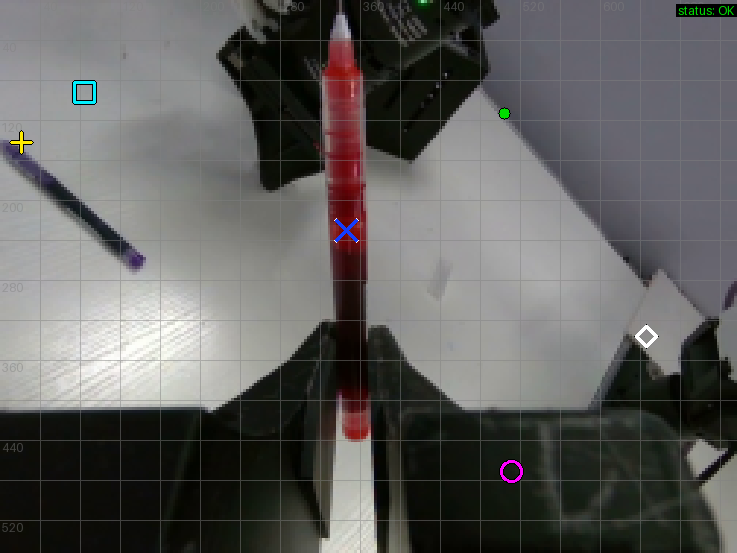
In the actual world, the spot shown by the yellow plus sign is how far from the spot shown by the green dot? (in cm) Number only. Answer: 63.4
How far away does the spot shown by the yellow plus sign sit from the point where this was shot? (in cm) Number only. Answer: 29.6
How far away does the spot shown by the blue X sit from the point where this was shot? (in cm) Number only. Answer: 11.4
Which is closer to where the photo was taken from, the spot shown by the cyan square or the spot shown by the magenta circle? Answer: spot shown by the magenta circle
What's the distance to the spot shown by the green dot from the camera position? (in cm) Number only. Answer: 71.3
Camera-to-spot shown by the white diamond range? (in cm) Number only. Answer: 56.1
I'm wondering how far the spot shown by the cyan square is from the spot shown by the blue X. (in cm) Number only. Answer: 33.2
